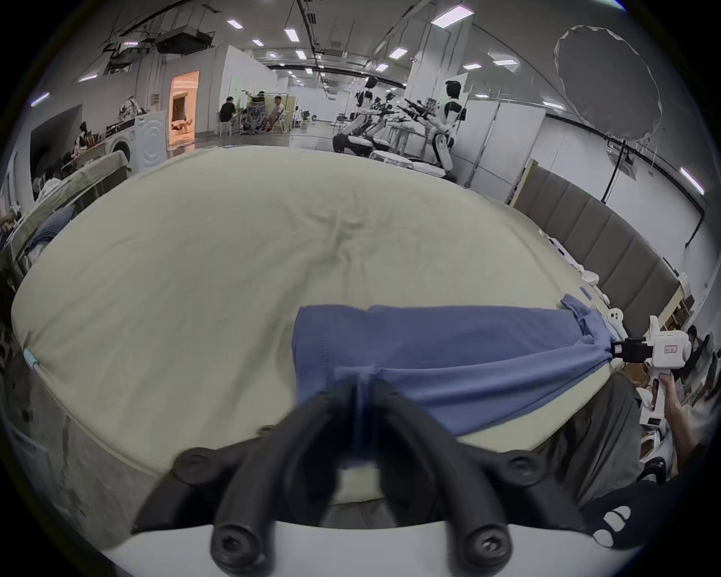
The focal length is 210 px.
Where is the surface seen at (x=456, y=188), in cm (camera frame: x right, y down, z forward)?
(45.7, -48.5, 88.8)

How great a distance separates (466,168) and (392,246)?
391.1 cm

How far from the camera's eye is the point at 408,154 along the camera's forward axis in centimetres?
440.5

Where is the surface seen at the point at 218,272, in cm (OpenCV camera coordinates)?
(-15.3, -1.8, 19.7)

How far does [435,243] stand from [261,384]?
13.09 inches

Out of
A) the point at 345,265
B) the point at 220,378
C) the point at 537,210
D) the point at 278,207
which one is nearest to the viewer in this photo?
the point at 220,378

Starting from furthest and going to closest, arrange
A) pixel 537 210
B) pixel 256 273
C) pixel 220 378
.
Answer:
pixel 537 210
pixel 256 273
pixel 220 378

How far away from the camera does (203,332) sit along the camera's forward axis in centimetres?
14.8

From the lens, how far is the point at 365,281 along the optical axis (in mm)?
237

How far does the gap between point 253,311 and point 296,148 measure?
957 mm

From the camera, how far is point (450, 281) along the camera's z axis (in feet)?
0.908

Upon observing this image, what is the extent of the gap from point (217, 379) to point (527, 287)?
48.4 centimetres

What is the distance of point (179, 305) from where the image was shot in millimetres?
158

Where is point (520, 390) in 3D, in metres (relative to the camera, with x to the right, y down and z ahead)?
(0.150, 0.095, 0.149)

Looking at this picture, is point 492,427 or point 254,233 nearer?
point 492,427

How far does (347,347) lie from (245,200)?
0.336m

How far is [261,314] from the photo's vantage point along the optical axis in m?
0.175

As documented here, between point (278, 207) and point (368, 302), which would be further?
point (278, 207)

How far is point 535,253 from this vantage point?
52.3cm

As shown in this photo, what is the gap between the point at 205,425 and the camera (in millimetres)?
101

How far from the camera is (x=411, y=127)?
3.081 metres

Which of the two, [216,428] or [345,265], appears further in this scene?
[345,265]

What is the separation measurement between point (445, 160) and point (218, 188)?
275.0 cm
